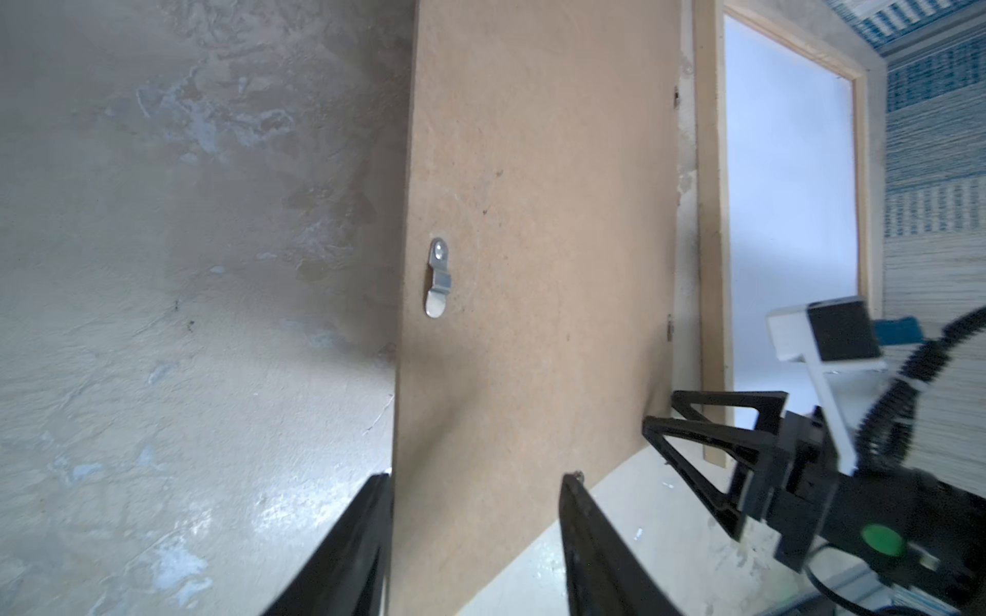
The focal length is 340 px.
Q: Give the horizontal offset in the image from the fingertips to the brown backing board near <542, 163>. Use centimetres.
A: right 3.2cm
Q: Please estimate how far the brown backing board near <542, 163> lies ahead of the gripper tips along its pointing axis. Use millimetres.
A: approximately 99mm
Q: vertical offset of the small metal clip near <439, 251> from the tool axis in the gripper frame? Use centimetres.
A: up 5.0cm
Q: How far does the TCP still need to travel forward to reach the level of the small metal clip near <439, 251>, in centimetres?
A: approximately 4.4cm
